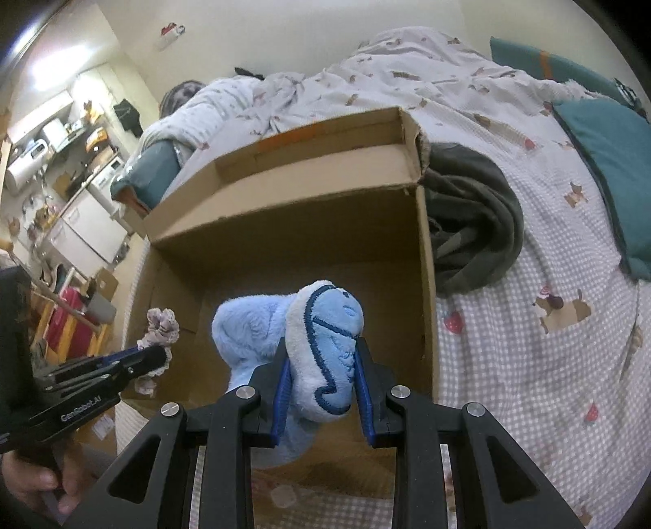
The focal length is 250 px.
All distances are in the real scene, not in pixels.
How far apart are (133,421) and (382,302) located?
1.301 feet

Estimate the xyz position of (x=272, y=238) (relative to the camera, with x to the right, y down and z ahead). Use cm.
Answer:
(-4.5, -3.9, 21.8)

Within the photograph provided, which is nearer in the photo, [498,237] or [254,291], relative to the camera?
[498,237]

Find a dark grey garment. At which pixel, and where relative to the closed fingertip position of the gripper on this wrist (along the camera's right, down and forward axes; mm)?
[472,228], offset (151, -91, 90)

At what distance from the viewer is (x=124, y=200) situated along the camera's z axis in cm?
42.2

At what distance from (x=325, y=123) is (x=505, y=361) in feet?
1.114

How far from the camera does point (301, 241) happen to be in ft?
0.722

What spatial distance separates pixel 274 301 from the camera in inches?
5.37

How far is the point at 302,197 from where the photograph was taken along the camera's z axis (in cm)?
17.1

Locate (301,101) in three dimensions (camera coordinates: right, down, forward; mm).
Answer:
(-90, -738, 824)

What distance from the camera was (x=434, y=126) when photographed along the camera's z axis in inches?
16.36

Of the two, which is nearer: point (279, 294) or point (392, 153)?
point (392, 153)

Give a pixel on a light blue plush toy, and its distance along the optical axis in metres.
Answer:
(326, 346), 0.100 metres

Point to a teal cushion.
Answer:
(610, 163)

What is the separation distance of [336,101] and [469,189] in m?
0.681

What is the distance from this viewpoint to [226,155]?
33.4 centimetres

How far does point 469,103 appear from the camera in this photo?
0.429 metres

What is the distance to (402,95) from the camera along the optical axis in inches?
21.36

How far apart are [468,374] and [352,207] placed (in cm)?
17.1

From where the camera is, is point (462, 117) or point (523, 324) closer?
point (523, 324)
